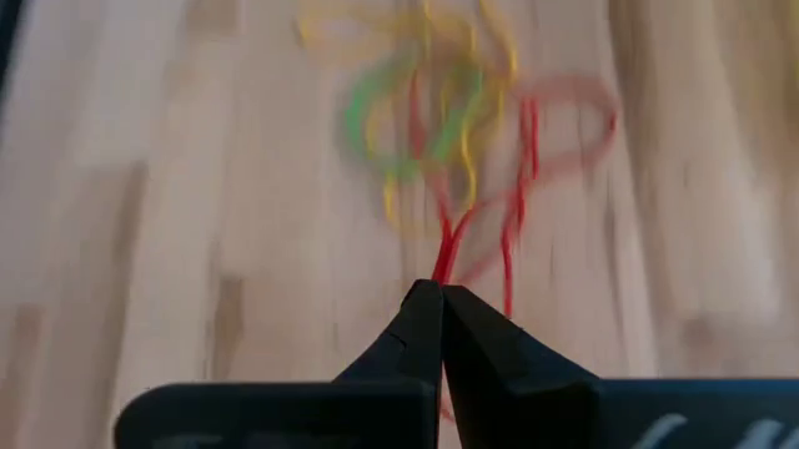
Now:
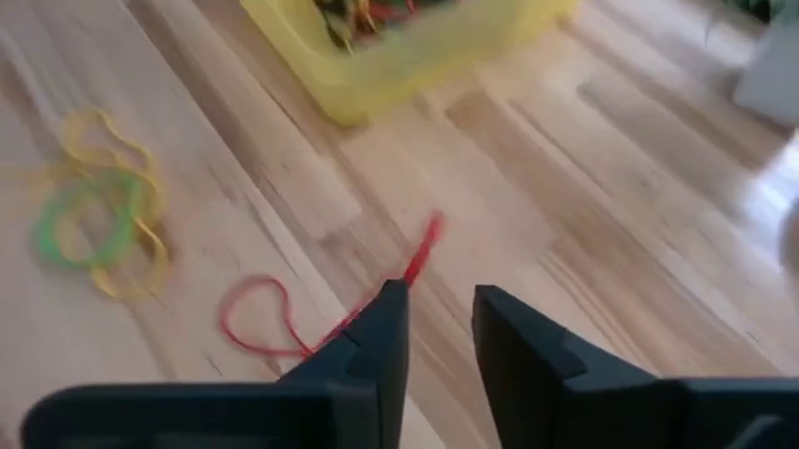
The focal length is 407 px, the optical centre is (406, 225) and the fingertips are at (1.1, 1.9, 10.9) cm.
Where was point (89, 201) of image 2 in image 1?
[420, 84]
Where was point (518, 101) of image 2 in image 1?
out of view
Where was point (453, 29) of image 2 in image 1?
out of view
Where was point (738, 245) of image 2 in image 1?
out of view
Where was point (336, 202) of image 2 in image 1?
[739, 276]
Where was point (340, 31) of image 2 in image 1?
out of view
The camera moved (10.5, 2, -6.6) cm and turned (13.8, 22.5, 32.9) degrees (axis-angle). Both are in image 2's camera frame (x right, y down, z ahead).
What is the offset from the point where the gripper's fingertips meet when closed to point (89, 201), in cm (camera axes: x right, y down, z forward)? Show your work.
Same point in image 1: (420, 84)
Lens distortion: small
Without the rotation = (420, 84) rotated by (-13.8, -22.5, -32.9) degrees = (208, 237)
Parallax in x = 208 − 89 = 119 px
Pixels from centre = 208 − 406 = -198 px
Depth = (focal length × move right − pixels from centre × move ahead) / parallax = (407 × 10.5 − (-198) × (-6.6)) / 119 = (4273.5 − 1306.8) / 119 = 2966.7 / 119 = 24.9 cm
Right of the camera ≈ -19.7 cm
Down from the camera ≈ -1.5 cm
Offset = (right, down, depth) − fingertips = (-19.7, -1.5, 24.9) − (1.1, 1.9, 10.9) = (-20.8, -3.4, 14.0) cm
Between the fingers? no
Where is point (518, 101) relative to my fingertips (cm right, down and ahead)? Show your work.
Same point in image 1: out of view, so can't triangulate
Depth by eye ≈ 28.6 cm
Right of the camera = (x − centre x) × depth / focal length = (518 − 406) × 28.6 / 407 = 7.9 cm
Down from the camera = (y − centre y) × depth / focal length = (101 − 225) × 28.6 / 407 = -8.7 cm
Offset = (right, down, depth) − fingertips = (7.9, -8.7, 28.6) − (1.1, 1.9, 10.9) = (6.8, -10.6, 17.7) cm
Between the fingers? no
